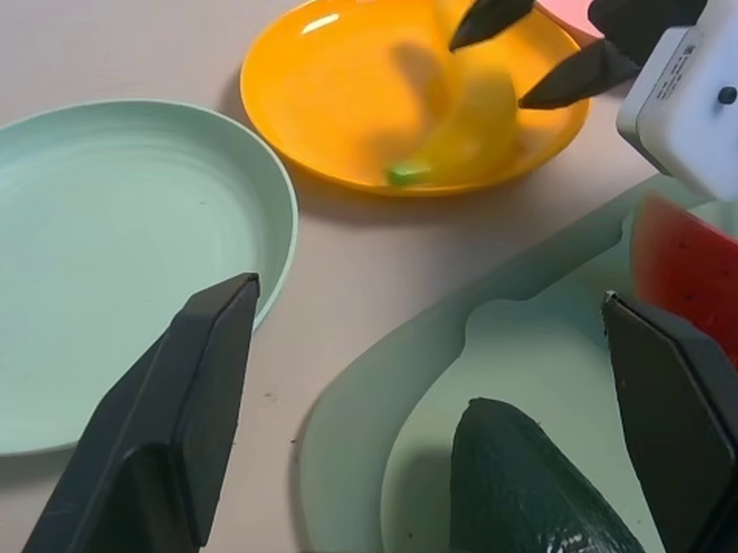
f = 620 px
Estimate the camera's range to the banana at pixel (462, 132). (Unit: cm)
34.3 centimetres
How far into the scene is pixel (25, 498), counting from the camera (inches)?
9.6 inches
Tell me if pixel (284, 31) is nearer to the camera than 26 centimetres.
no
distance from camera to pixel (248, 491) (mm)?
237 millimetres
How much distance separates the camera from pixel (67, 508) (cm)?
7.0 centimetres
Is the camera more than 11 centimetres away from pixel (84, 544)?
no
